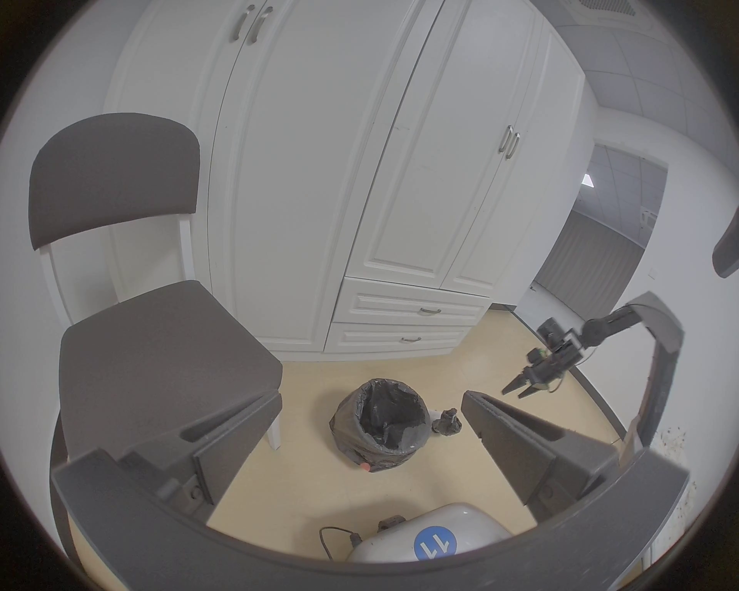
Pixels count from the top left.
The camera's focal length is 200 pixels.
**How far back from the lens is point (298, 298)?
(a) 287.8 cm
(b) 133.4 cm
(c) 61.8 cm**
(c) 61.8 cm

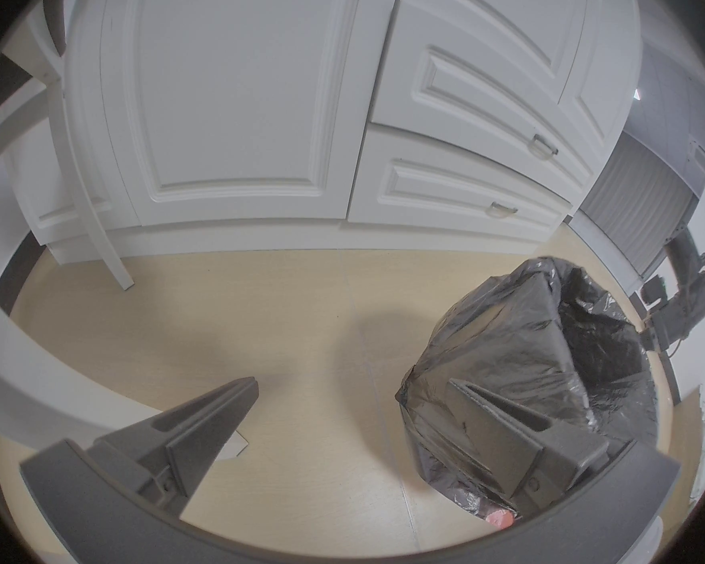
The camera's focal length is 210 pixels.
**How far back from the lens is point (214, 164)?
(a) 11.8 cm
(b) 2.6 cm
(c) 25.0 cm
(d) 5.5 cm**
(c) 25.0 cm

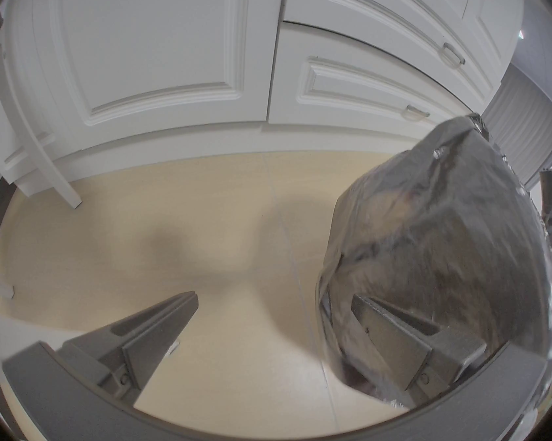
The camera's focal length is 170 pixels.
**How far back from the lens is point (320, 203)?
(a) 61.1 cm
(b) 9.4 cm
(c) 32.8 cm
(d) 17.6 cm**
(c) 32.8 cm

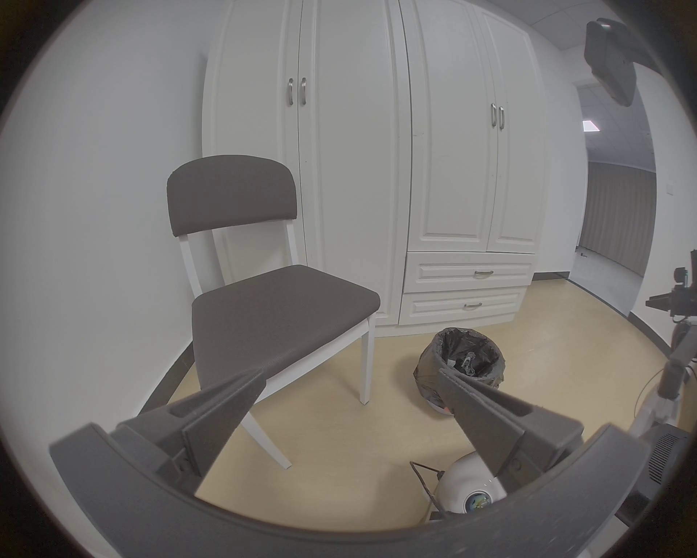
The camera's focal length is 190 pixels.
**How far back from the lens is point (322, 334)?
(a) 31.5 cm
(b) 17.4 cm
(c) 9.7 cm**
(a) 31.5 cm

